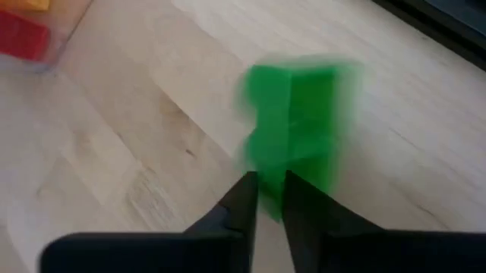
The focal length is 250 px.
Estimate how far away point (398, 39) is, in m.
0.12
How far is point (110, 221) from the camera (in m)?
0.17
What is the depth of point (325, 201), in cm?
7.5
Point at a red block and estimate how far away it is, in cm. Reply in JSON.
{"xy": [24, 35], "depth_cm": 18.4}
